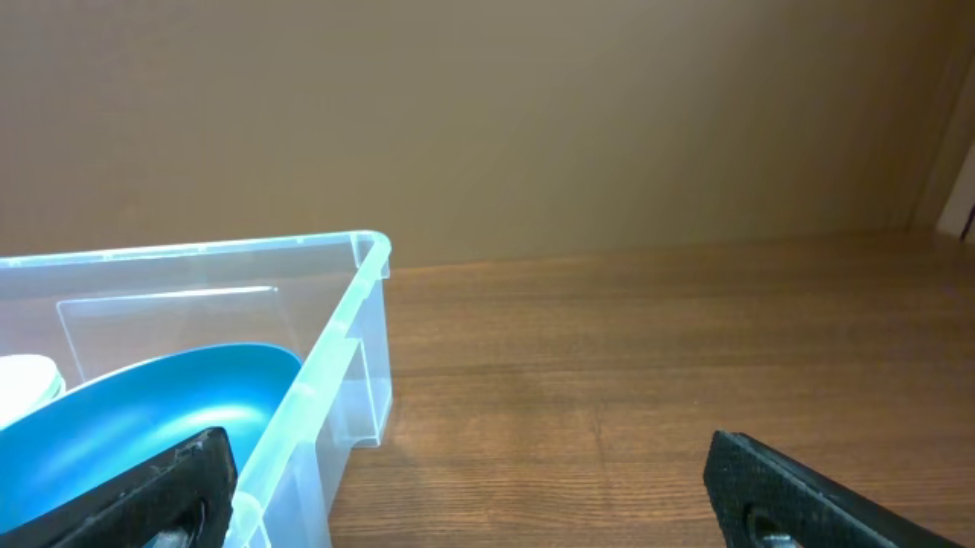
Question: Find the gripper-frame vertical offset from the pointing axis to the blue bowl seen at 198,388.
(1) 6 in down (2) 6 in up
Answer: (1)

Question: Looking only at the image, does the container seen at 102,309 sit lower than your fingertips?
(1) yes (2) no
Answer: (2)

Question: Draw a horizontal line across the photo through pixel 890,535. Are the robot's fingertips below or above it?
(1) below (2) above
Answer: (2)

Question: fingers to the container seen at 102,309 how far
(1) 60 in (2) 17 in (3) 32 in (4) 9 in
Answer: (2)

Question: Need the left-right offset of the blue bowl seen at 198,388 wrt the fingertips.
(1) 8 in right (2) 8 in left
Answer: (2)

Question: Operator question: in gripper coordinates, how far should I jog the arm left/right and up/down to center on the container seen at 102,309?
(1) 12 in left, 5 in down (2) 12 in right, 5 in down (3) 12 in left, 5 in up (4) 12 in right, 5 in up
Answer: (1)

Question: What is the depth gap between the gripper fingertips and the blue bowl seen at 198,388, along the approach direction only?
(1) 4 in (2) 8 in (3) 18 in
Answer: (2)

